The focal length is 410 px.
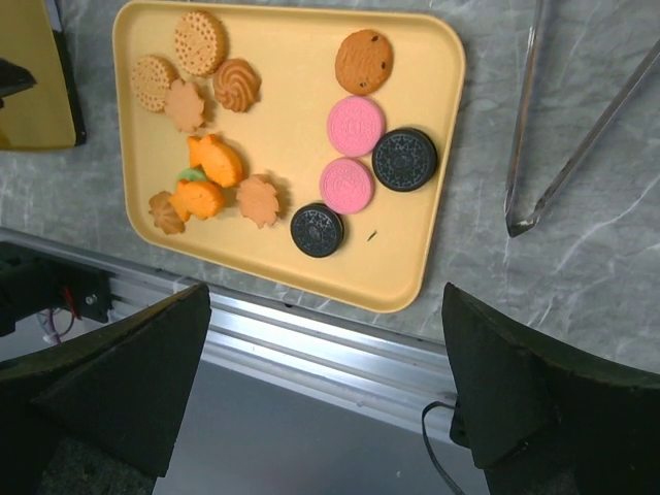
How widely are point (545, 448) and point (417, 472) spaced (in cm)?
36.7

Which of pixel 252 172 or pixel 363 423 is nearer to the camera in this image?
pixel 252 172

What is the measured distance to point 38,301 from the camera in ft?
1.558

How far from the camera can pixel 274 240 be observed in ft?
1.214

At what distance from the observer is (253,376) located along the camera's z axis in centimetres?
43.5

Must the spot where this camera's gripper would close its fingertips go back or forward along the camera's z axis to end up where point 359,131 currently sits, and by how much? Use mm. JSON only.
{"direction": "forward", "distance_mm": 153}

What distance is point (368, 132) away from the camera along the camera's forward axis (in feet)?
0.984

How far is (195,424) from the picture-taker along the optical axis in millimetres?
495

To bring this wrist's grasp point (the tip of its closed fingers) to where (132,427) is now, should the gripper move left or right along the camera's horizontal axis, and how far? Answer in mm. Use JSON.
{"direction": "left", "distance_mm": 44}

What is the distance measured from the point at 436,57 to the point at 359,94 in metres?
0.059

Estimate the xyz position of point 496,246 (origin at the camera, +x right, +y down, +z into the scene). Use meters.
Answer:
(0.117, 0.001, 0.300)

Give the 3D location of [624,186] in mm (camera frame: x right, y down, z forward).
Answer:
(184, -38, 258)

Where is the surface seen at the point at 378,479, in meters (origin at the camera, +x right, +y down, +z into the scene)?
(0.042, 0.238, 0.410)

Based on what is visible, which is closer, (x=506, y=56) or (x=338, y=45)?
(x=506, y=56)

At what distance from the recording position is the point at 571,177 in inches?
10.54

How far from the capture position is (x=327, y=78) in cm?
30.6

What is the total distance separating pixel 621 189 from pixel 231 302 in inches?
13.60

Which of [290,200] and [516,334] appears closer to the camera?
[516,334]

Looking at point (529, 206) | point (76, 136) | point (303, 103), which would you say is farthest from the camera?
point (76, 136)

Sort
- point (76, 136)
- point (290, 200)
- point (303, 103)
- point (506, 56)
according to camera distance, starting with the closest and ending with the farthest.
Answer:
point (506, 56) < point (303, 103) < point (290, 200) < point (76, 136)

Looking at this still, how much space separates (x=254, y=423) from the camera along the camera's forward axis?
1.497ft

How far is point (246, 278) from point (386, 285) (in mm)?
143

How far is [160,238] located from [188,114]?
13.9 cm

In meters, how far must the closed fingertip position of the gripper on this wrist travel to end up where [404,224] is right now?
0.181

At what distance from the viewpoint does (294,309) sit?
1.277 feet

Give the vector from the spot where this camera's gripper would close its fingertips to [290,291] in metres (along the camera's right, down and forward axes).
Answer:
(-0.040, 0.025, 0.235)

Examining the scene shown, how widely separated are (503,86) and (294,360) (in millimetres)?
303
